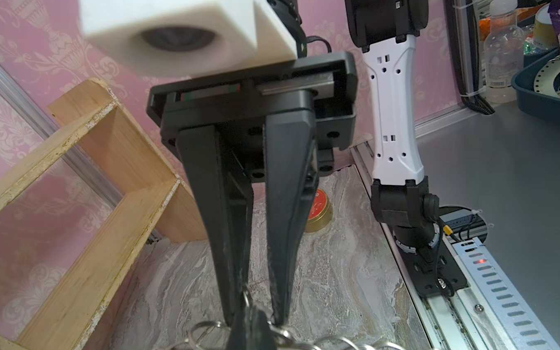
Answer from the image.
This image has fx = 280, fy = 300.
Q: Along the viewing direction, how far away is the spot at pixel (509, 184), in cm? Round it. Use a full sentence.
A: Along the camera's viewing axis, the spot at pixel (509, 184) is 54 centimetres out.
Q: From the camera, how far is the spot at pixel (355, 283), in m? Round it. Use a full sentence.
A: From where the picture was taken, the spot at pixel (355, 283) is about 0.53 metres away.
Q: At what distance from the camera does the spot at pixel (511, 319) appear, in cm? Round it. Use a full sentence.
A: The z-distance from the camera to the spot at pixel (511, 319) is 41 centimetres.
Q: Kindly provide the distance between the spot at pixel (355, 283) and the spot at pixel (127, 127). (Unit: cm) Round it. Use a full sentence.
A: The spot at pixel (127, 127) lies at a distance from the spot at pixel (355, 283) of about 54 centimetres.
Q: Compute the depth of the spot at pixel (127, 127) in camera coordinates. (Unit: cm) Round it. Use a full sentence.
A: Looking through the camera, the spot at pixel (127, 127) is about 57 centimetres away.
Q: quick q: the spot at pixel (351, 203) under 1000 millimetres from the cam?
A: Yes
